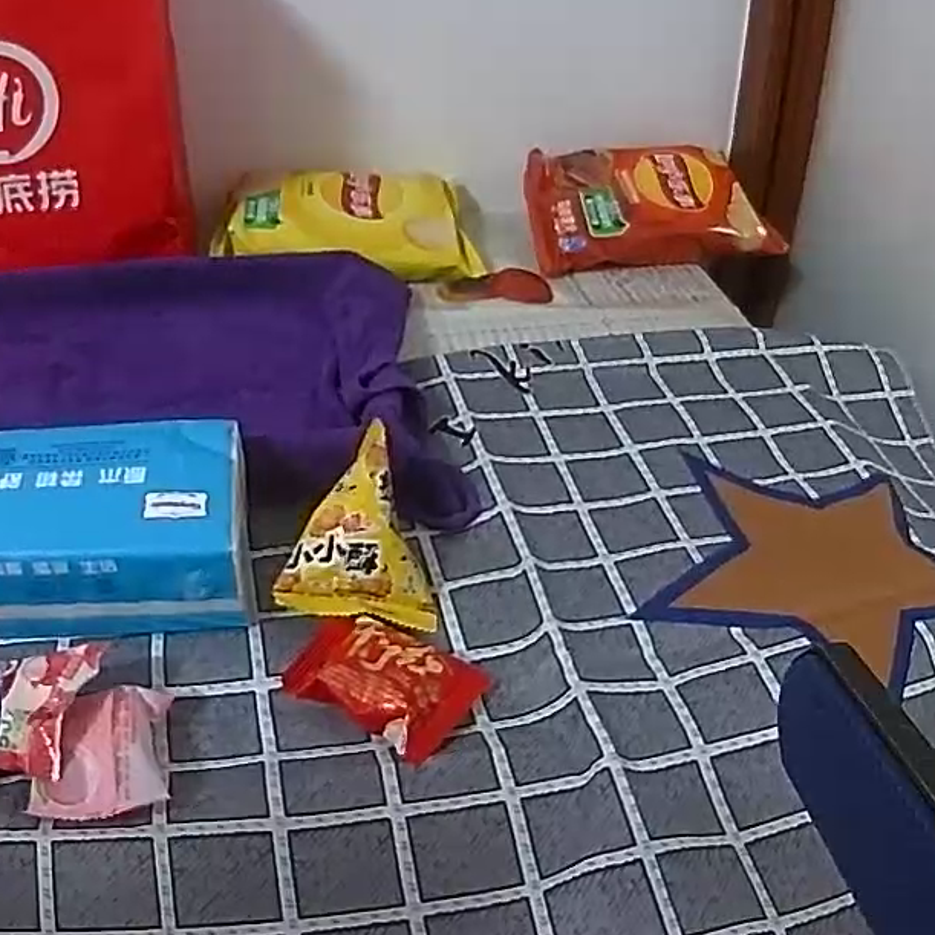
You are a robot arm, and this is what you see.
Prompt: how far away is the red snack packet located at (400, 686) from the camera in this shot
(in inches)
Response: Looks like 13.7 in.

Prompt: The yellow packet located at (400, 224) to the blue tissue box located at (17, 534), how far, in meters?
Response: Somewhere around 0.381 m.

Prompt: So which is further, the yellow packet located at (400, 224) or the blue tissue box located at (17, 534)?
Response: I think the yellow packet.

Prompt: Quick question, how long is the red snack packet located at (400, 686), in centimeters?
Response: Estimated 6.8 cm.

